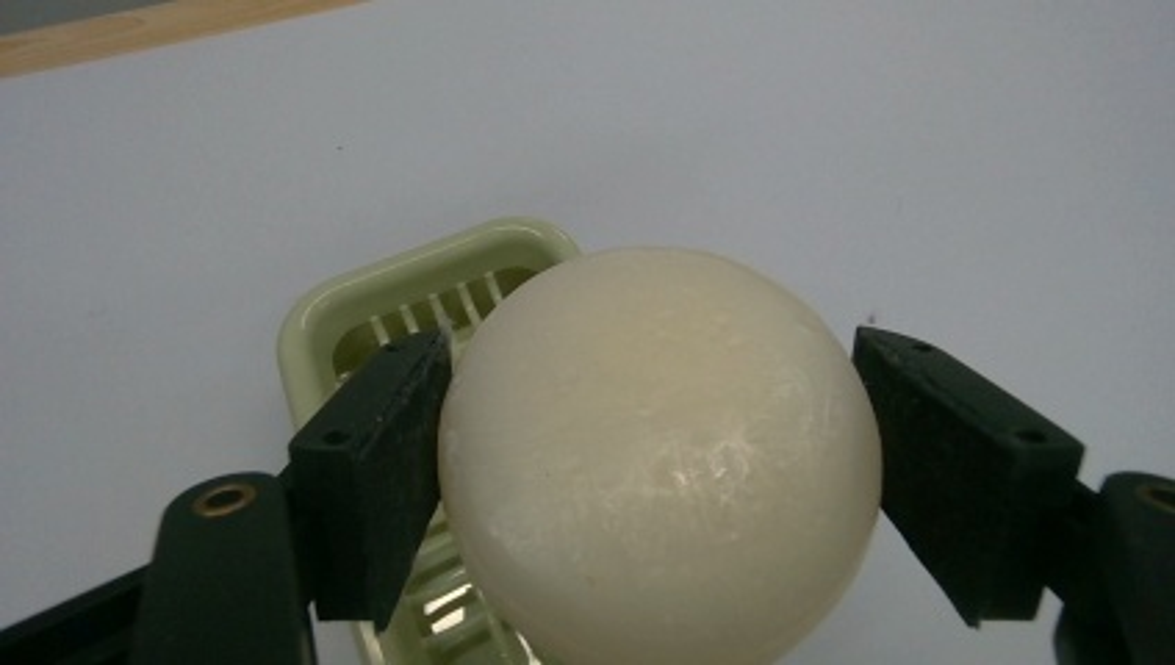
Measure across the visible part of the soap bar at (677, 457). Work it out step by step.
Actual size ≈ 5.9 cm
Edges: (442, 457), (879, 457)
Size in pixels = 879 - 442 = 437 px
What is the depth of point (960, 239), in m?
0.216
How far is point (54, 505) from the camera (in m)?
0.164
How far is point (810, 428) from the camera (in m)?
0.076
